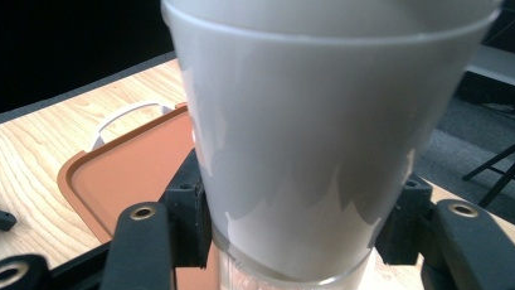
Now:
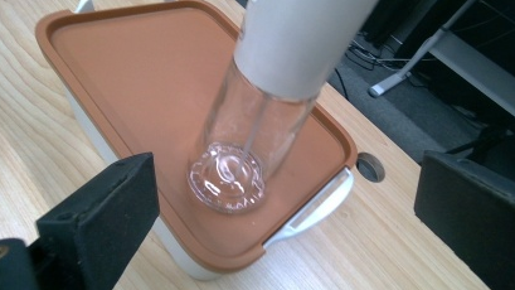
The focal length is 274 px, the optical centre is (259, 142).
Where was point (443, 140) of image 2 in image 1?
[487, 143]
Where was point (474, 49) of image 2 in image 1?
[484, 46]
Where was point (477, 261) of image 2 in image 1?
on the gripper
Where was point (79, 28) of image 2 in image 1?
[94, 163]
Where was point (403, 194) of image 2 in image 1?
hidden
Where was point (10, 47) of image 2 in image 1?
[46, 184]
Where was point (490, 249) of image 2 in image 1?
on the gripper
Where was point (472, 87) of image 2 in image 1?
[498, 81]
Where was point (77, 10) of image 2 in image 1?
[90, 149]
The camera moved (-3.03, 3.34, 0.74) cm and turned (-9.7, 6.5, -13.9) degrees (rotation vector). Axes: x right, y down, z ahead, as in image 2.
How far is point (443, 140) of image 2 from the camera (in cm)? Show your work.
In image 1: (487, 143)
Lens distortion: small
With the camera's turn undone = (487, 143) rotated by (9.7, -6.5, 13.9) degrees = (438, 146)
Shift in y = 146 − 140 = 6 px, too small to triangulate
Depth ≈ 160.0 cm
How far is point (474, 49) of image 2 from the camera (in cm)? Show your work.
In image 1: (484, 46)
Lens distortion: small
With the camera's turn undone = (484, 46) rotated by (9.7, -6.5, 13.9) degrees = (468, 55)
Shift in x = 468 − 474 = -6 px, too small to triangulate
Depth ≈ 160.3 cm
